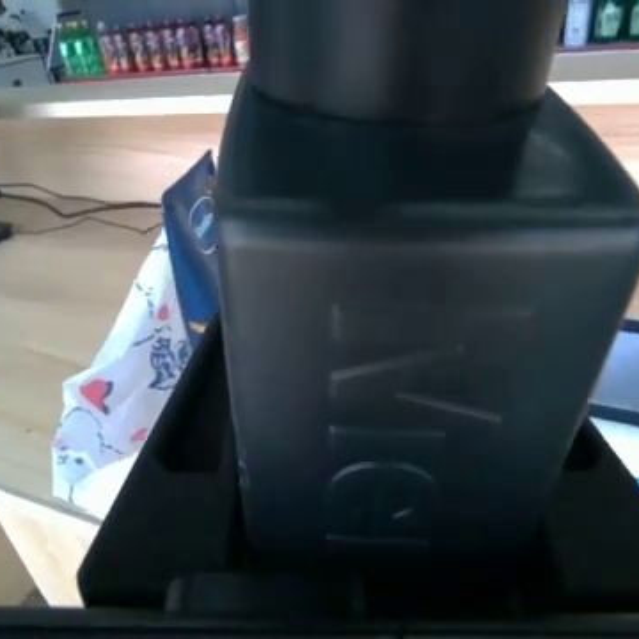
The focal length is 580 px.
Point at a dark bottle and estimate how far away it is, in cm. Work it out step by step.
Position in the image: (433, 206)
Edges: (223, 283), (633, 287)
Span in the image = √((633 - 223)² + (287 - 283)²) = 410 px
Physical span ≈ 3.6 cm
Depth = focal length × physical span / span in the image = 580 × 3.6 / 410 = 5.1 cm
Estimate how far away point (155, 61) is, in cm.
223.2
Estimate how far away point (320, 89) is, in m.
0.06
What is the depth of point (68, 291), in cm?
60.4
